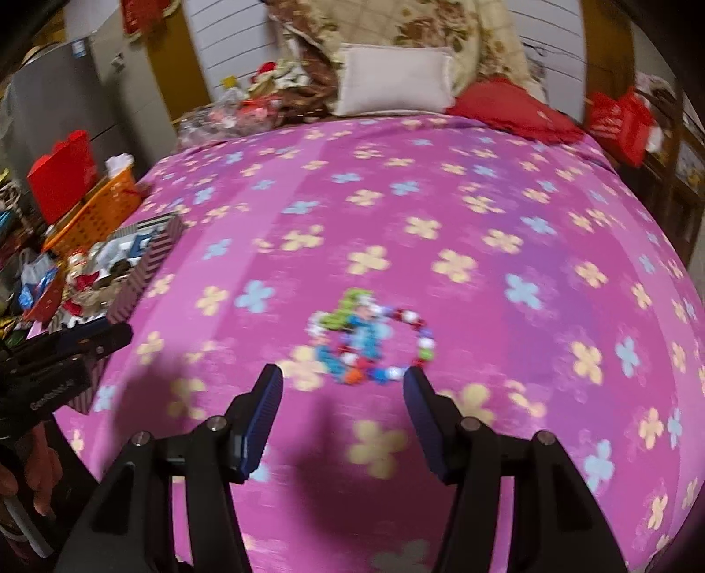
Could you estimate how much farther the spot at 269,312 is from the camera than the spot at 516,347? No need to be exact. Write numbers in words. six centimetres
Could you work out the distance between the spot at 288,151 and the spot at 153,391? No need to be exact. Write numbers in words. fifty-two centimetres
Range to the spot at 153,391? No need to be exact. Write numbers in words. twenty centimetres
